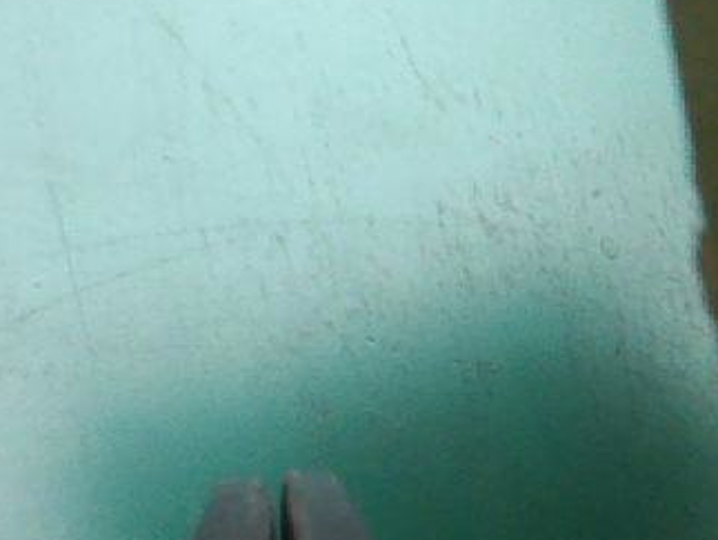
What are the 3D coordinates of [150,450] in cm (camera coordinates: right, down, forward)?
(-6.3, 5.5, 33.0)

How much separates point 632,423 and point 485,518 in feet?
0.263

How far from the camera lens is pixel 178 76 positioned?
381 millimetres

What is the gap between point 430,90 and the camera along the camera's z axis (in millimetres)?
436

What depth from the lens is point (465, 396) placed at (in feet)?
1.291

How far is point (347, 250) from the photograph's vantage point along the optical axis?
0.391 metres

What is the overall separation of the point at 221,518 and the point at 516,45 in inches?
15.32

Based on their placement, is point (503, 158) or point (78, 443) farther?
point (503, 158)

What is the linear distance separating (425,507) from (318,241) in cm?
9.8

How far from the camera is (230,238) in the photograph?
36.9 centimetres

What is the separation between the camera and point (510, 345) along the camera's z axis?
0.411 metres

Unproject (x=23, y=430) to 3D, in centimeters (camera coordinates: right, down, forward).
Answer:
(-9.7, 4.7, 31.3)

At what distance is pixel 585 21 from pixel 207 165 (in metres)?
0.204

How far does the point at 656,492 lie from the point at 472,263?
108mm

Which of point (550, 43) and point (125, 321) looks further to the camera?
point (550, 43)

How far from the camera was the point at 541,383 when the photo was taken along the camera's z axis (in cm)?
41.1

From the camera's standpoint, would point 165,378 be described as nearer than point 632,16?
Yes

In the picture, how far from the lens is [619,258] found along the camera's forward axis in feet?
1.485

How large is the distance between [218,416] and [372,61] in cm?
15.9

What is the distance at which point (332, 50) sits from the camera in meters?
0.419

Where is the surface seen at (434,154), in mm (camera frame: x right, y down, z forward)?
(29, -44, 426)
